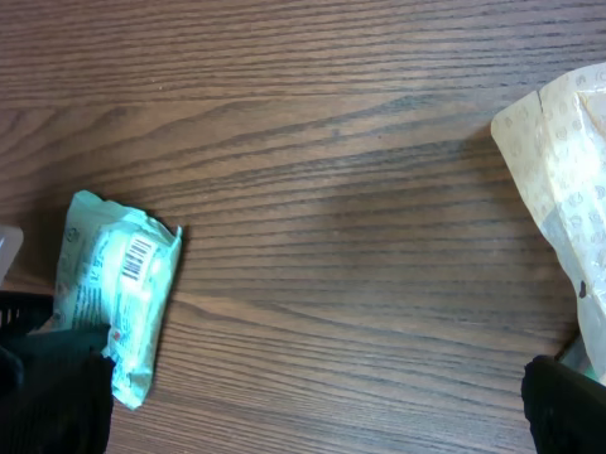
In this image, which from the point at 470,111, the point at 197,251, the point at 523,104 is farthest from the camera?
the point at 197,251

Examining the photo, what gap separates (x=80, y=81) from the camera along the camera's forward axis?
0.890 feet

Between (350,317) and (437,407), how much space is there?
7.0 cm

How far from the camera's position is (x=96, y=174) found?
0.28 m

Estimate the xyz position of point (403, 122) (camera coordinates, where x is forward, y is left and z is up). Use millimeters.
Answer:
(208, -52, 54)

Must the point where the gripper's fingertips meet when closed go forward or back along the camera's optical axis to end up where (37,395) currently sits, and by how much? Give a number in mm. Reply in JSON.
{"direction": "back", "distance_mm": 22}

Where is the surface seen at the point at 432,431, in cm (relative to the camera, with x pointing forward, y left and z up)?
(22.9, -7.4, -11.8)

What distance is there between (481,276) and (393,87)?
10.8cm

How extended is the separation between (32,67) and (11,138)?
0.05 metres

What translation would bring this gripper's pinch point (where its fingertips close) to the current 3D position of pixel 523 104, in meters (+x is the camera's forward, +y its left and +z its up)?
(0.047, -0.074, 0.079)

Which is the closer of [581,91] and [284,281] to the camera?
[581,91]

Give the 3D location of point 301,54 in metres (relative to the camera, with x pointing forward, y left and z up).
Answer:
(0.220, 0.001, 0.093)

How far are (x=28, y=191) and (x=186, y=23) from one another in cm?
16.9

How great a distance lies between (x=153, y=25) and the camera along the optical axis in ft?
0.81

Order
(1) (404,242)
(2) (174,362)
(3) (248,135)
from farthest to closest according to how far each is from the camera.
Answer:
(2) (174,362)
(3) (248,135)
(1) (404,242)

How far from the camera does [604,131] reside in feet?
0.47

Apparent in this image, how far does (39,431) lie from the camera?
0.238ft

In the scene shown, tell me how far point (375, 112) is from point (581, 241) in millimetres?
113

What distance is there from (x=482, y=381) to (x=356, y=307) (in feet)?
0.26

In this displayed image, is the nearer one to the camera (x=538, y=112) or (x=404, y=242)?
(x=538, y=112)

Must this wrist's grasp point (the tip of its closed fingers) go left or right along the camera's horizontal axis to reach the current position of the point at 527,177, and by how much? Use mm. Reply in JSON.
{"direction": "right", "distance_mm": 75}

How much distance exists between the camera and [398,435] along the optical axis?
0.24 metres

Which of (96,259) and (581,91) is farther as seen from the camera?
(96,259)

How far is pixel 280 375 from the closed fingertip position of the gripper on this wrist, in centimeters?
17.3

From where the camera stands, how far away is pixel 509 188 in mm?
196

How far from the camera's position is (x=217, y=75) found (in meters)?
0.24

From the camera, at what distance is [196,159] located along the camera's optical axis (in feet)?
0.83
